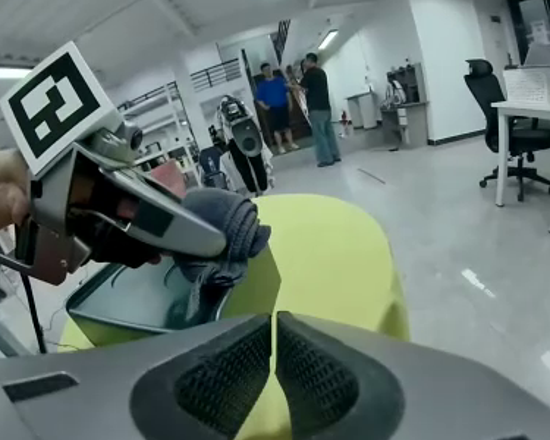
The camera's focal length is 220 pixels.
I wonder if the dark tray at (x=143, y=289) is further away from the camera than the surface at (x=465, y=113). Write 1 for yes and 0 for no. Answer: 0
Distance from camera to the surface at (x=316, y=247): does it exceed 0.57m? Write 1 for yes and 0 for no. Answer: 0
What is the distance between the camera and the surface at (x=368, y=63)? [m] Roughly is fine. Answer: 3.84m, roughly.
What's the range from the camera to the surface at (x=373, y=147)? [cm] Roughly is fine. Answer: About 385cm.
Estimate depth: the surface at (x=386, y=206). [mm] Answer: I'd estimate 1856mm.
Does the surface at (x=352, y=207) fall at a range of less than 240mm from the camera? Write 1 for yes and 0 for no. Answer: 0
